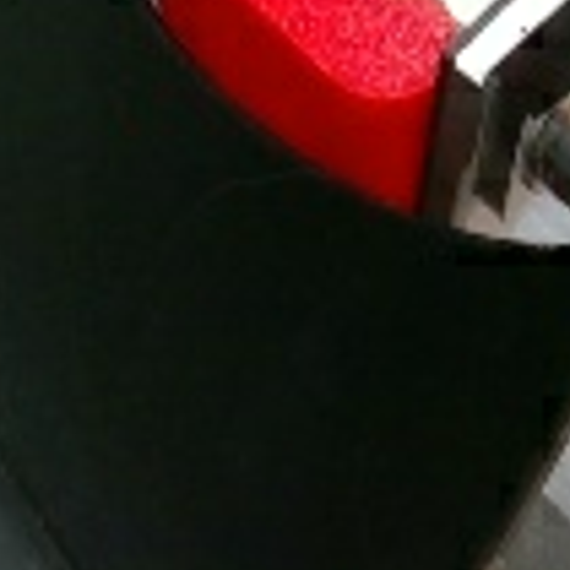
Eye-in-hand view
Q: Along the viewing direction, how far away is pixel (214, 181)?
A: Roughly 123 millimeters from the viewpoint.
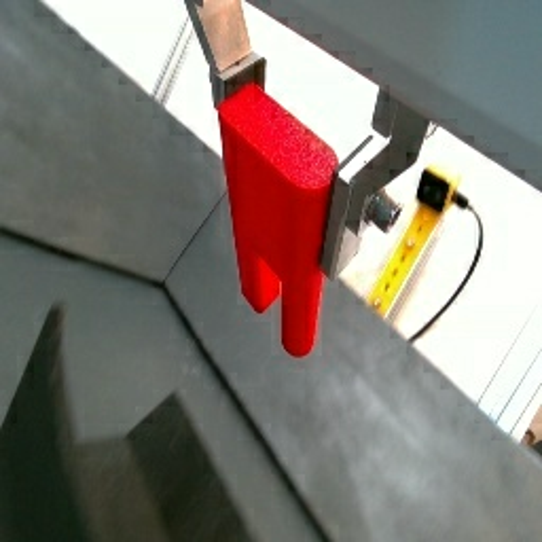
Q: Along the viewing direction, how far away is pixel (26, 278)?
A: Roughly 294 millimeters from the viewpoint.
